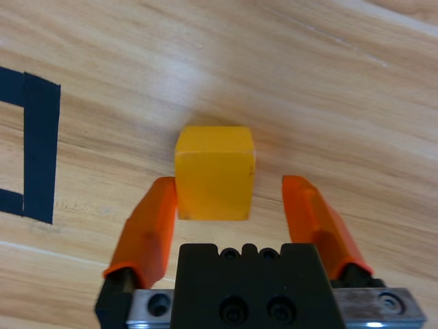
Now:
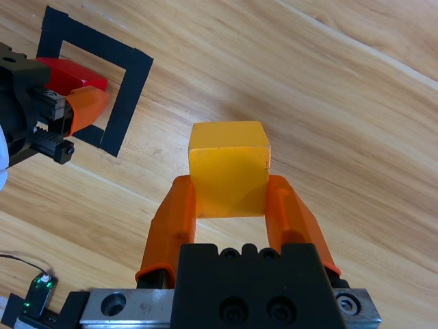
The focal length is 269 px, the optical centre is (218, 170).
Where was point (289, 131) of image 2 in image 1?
[287, 161]
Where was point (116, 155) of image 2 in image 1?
[50, 222]
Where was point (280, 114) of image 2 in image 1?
[272, 138]
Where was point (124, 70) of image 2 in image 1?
[21, 109]
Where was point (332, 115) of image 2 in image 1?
[348, 130]
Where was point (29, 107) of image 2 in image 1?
out of view
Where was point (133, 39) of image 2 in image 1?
[18, 58]
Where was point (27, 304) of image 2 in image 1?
out of view
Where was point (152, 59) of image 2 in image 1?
[58, 86]
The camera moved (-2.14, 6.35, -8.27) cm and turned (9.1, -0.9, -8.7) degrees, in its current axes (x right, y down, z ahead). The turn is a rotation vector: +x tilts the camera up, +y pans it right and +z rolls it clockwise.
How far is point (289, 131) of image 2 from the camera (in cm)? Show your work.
Same point in image 1: (287, 161)
Lens distortion: small
Without the rotation = (287, 161) rotated by (-9.1, 0.9, 8.7) degrees = (290, 215)
Parallax in y = 215 − 131 = 84 px
Pixels from centre = 215 − 170 = 45 px
Depth = (focal length × move down − pixels from centre × move ahead) / parallax = (269 × 6.35 − 45 × (-8.27)) / 84 = (1708.15 − (-372.15)) / 84 = 2080.3 / 84 = 24.8 cm
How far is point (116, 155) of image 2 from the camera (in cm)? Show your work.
Same point in image 1: (50, 222)
Lens distortion: small
Without the rotation = (50, 222) rotated by (-9.1, 0.9, 8.7) degrees = (40, 240)
Parallax in y = 240 − 155 = 85 px
Pixels from centre = 240 − 170 = 70 px
Depth = (focal length × move down − pixels from centre × move ahead) / parallax = (269 × 6.35 − 70 × (-8.27)) / 85 = (1708.15 − (-578.9)) / 85 = 2287.05 / 85 = 26.9 cm
